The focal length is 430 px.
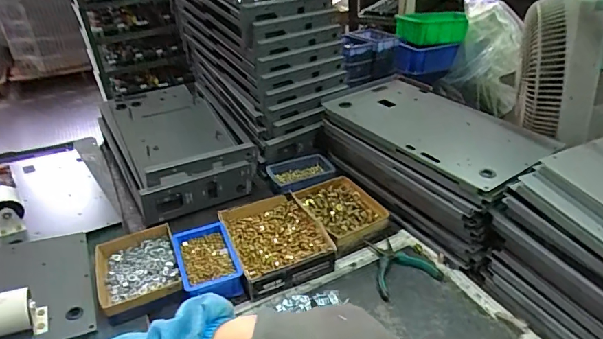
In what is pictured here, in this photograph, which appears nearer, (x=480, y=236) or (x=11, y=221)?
(x=480, y=236)

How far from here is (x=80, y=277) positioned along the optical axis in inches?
30.33

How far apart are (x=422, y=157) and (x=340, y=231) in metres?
0.22

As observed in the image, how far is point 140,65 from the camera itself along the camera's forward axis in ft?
5.61

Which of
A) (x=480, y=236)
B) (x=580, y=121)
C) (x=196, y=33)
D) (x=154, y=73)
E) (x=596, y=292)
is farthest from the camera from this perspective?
(x=154, y=73)

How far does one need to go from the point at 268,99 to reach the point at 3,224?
594 mm

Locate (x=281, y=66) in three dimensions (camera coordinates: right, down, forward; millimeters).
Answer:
(-43, -229, 944)

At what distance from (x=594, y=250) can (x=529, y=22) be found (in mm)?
582

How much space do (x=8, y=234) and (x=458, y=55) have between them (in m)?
1.32

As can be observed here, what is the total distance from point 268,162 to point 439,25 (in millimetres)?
747

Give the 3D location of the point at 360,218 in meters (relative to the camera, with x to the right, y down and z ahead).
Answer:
(0.123, 0.101, 0.881)

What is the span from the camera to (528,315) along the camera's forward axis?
0.68 meters

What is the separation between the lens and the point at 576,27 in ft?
2.53

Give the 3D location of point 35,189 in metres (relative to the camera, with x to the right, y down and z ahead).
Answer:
(-0.651, 0.050, 1.044)

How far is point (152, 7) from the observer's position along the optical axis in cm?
169.6

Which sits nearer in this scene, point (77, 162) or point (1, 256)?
point (1, 256)

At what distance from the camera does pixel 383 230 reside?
864 mm

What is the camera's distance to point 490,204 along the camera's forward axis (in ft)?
2.23

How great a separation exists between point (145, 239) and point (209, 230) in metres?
0.13

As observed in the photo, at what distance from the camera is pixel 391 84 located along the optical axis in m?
1.03

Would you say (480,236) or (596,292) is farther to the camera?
(480,236)

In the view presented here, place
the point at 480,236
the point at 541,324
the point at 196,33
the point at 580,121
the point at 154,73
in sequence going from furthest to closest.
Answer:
the point at 154,73
the point at 196,33
the point at 580,121
the point at 480,236
the point at 541,324

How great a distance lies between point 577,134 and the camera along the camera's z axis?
2.808ft
